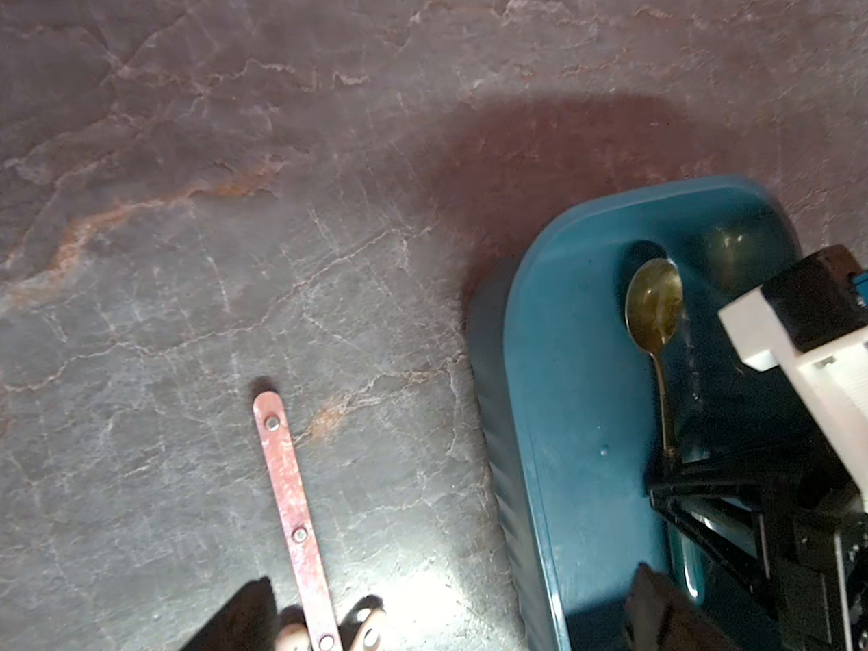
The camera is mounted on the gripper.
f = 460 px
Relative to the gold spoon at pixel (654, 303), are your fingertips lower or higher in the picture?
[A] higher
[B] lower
[B]
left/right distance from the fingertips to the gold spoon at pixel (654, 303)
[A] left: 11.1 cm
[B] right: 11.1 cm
[B]
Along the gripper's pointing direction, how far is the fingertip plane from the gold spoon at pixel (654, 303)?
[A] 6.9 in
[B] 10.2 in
[A]
